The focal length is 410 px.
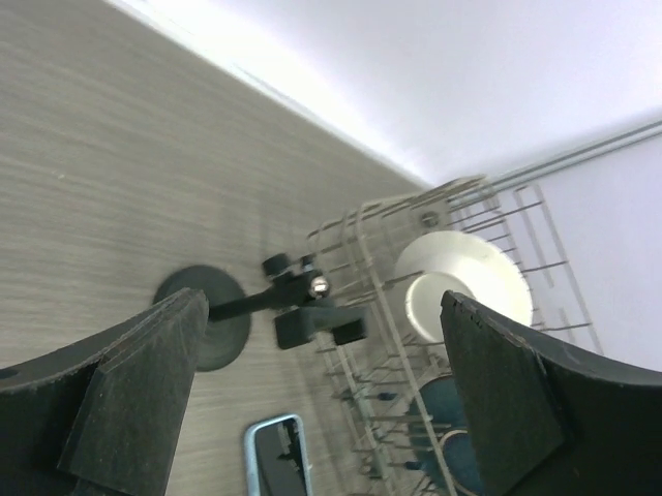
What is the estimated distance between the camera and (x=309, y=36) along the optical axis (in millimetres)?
580

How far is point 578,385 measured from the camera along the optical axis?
0.231ft

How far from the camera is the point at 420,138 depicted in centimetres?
82.7

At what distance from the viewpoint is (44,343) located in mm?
322

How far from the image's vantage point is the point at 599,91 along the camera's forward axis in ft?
2.33

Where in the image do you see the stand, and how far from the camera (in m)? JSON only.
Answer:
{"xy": [222, 310], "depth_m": 0.398}

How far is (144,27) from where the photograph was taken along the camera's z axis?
1.564 ft

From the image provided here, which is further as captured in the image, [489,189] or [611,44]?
[489,189]

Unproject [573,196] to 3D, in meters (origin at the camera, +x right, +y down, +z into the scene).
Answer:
(0.522, -0.115, 0.870)

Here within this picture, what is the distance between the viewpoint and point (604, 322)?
78.7cm

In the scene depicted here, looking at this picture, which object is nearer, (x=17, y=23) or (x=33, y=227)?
(x=33, y=227)

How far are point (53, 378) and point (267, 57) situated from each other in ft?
2.05

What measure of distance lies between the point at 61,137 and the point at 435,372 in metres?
0.63

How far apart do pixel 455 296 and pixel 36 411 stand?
11.7 cm

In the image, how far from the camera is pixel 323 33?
57.5cm

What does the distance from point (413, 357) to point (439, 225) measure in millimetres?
348

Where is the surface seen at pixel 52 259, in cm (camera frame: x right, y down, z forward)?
(-23.8, 0.8, 34.2)
